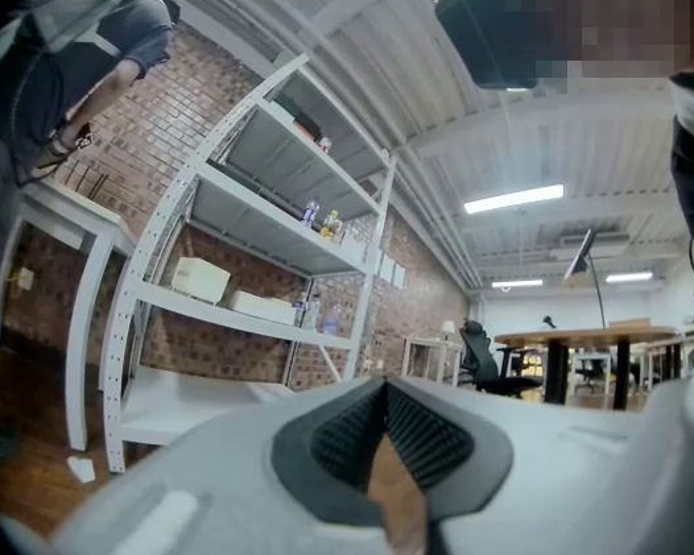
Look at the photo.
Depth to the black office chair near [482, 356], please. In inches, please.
60.1 inches.

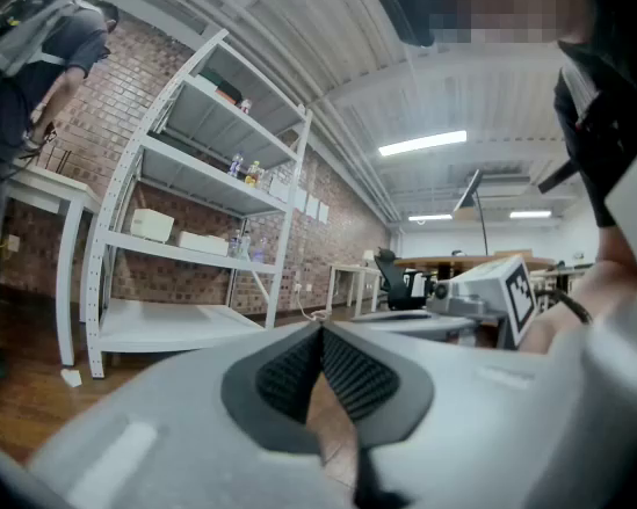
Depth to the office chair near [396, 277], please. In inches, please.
77.3 inches.

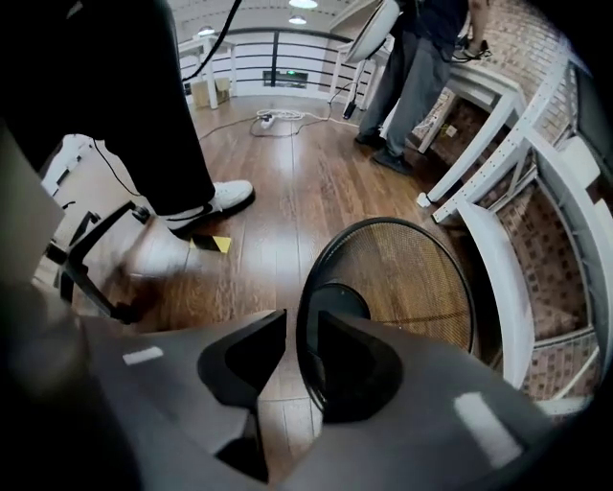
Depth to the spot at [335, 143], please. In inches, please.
32.0 inches.

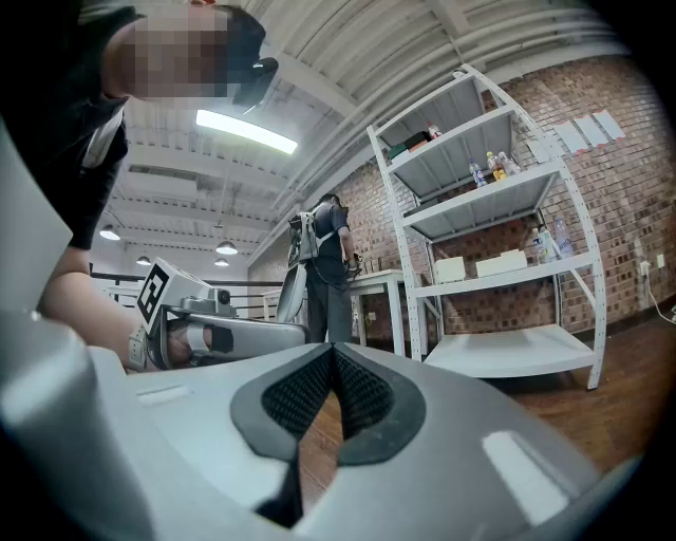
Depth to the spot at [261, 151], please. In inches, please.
78.9 inches.

